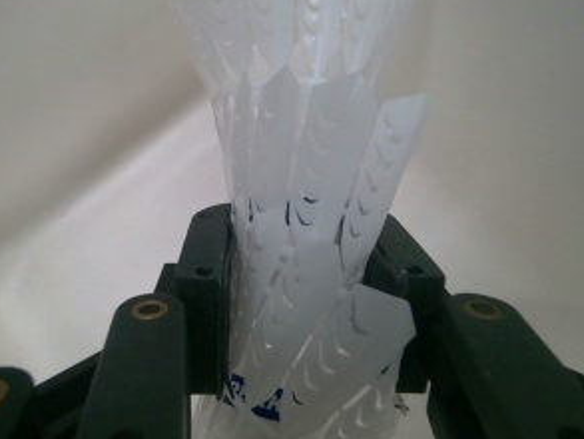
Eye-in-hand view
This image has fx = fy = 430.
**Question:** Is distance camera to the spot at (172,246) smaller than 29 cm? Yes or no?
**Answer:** yes

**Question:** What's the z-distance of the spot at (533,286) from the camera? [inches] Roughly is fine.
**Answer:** 7 in

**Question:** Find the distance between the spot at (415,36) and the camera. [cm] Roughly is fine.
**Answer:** 20 cm

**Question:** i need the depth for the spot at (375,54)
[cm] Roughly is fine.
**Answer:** 9 cm

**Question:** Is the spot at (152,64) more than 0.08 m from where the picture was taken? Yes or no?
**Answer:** yes

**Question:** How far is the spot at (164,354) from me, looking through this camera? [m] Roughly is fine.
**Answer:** 0.06 m

